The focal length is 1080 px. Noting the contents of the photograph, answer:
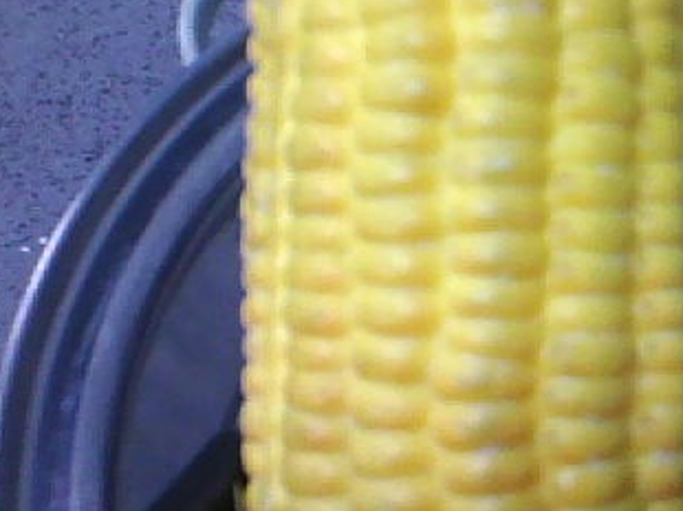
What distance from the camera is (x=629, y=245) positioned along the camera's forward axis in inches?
3.58

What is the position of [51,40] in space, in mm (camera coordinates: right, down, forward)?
(-112, -84, 437)

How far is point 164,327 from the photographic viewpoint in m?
0.23

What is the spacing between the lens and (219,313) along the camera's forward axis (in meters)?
0.24

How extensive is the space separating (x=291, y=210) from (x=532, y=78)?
0.02 meters

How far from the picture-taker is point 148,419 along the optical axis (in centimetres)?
22.3

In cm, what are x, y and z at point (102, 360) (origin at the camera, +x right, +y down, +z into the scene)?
(-4.6, 2.0, 22.0)

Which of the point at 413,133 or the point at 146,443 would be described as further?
the point at 146,443

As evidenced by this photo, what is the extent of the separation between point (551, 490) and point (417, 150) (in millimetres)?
30

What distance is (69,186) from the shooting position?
15.79 inches

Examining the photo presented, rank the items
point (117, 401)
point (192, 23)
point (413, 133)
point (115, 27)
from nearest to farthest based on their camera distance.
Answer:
point (413, 133)
point (117, 401)
point (192, 23)
point (115, 27)

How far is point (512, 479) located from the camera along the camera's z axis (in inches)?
3.46

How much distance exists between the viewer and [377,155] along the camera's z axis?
89mm

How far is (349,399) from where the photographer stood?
0.09 metres

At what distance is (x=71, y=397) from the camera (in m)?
0.21

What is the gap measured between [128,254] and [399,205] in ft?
0.48

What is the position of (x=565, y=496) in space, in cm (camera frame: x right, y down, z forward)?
(1.8, 2.0, 8.8)

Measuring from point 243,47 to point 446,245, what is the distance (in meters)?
0.17

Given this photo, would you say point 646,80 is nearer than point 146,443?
Yes

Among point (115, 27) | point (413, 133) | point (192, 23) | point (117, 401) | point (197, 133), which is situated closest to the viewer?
point (413, 133)

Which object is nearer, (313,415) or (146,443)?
(313,415)
